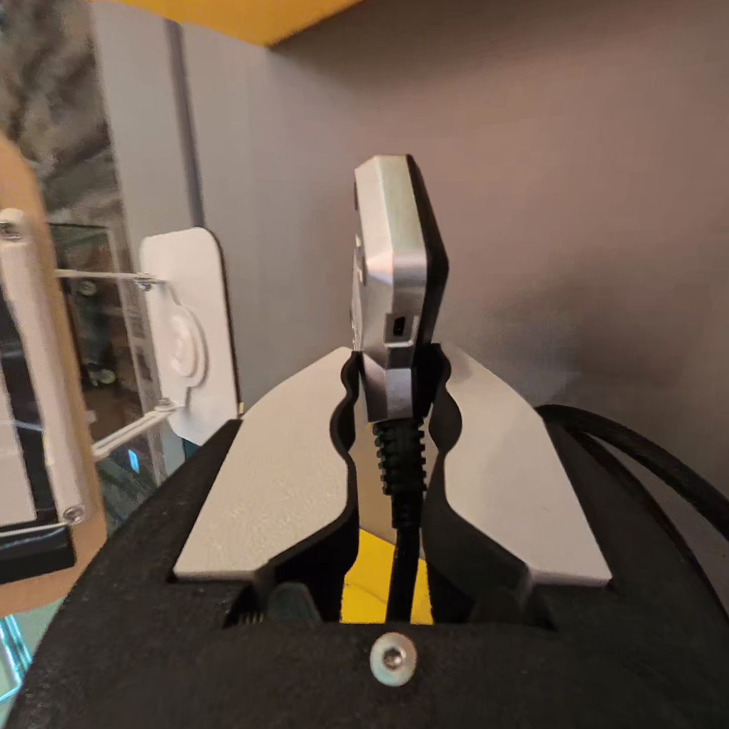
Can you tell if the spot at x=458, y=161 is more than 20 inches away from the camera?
nope
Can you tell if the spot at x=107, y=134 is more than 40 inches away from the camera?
yep
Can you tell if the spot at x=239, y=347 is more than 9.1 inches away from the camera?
yep
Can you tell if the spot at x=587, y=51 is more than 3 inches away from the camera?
yep
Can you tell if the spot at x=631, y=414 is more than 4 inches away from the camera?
yep
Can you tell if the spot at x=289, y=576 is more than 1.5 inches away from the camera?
yep
